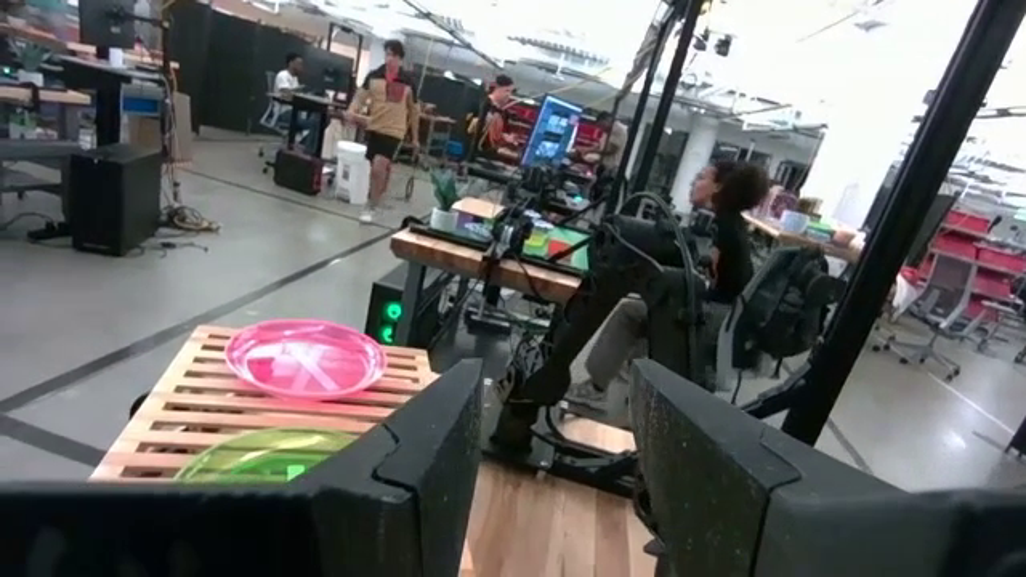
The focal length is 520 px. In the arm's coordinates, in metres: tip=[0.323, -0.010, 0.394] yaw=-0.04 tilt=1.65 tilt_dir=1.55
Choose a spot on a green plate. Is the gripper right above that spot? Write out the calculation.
Green plate: at (268, 455)
Spot straight below the gripper: below the picture
Error right in the picture ≈ -0.156 m
Error up in the picture ≈ 0.258 m
Picture right, in the arm's axes = (cos(yaw), sin(yaw)) = (cos(-0.04), sin(-0.04)) = (0.999, -0.040)
Picture up, in the arm's axes = (-sin(yaw), cos(yaw)) = (0.040, 0.999)
Move = error right × picture right + error up × picture up = -0.156 × (0.999, -0.040) + 0.258 × (0.040, 0.999) = (-0.146, 0.264) m
Target = tip + move = (0.323, -0.010) + (-0.146, 0.264) = (0.177, 0.254) m
Distance to move = √((-0.146)² + 0.264²) = 0.302 m
Lined up (within 0.02 m)? 0.302 ≥ 0.02, so no
